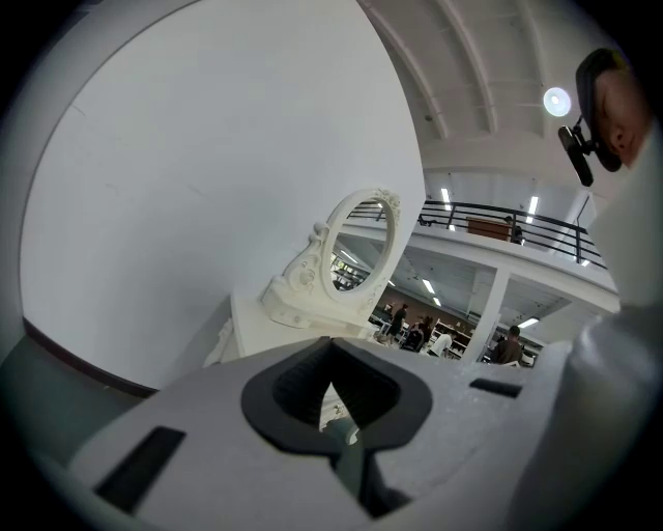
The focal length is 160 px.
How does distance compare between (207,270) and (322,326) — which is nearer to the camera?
(207,270)

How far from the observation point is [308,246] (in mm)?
693

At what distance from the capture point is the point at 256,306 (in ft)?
1.827

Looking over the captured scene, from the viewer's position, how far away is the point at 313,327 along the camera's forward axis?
67.9 centimetres

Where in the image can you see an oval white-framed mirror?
(362, 249)

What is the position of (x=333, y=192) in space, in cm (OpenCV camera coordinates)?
(1.2, -32.5, 69.1)

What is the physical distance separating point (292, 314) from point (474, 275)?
4.112m

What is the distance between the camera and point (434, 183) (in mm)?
4442

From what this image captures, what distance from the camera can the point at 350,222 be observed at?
4.140 m

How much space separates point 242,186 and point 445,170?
5032mm

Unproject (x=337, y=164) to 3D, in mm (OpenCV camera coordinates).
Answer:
(31, -455, 656)

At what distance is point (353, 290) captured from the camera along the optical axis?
961 millimetres

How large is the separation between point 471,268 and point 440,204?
1.632 meters

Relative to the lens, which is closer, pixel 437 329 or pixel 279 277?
pixel 279 277

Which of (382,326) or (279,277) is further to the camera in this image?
(382,326)

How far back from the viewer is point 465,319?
182.60 inches

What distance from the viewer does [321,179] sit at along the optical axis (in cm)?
63.8

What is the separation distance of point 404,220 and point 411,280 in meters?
5.138
